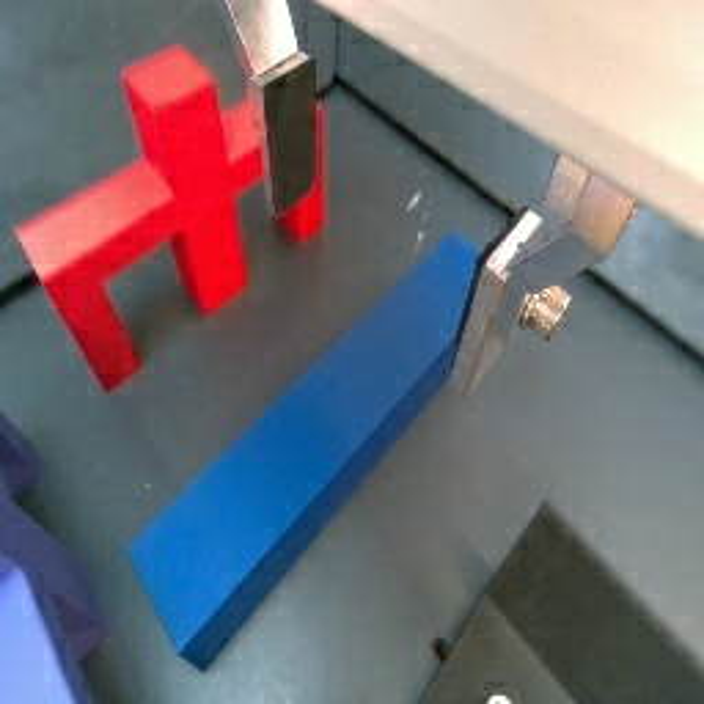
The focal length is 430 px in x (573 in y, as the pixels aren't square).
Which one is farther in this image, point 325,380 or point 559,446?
point 559,446

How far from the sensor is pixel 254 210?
30.1 cm

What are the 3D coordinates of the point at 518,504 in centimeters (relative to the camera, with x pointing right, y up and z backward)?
(8.6, -5.5, -21.0)

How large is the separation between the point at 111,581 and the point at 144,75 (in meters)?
0.168

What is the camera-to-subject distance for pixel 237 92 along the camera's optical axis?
330mm

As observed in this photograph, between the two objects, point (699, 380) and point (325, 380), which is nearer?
point (325, 380)

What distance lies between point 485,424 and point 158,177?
191 mm

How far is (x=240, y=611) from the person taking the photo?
0.560ft

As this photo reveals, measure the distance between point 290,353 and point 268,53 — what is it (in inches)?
4.98

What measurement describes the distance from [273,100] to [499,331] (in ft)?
0.319

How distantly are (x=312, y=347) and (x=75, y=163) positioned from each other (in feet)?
0.581

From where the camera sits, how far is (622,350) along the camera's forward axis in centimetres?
25.6

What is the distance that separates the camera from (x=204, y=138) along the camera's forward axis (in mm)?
199

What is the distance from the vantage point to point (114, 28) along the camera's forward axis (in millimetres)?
271

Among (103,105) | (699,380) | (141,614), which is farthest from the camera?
(103,105)

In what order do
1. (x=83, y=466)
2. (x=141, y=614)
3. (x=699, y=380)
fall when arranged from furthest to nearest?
(x=699, y=380), (x=83, y=466), (x=141, y=614)

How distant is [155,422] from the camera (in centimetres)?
22.4

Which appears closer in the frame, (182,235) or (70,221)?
(70,221)

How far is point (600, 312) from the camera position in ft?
0.885

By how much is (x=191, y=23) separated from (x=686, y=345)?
0.357m

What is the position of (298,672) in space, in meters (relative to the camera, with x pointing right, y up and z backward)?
(-0.019, -0.097, -0.175)

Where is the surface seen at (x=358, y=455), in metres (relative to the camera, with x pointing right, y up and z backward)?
(0.007, -0.032, -0.187)

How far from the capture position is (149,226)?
0.661 ft
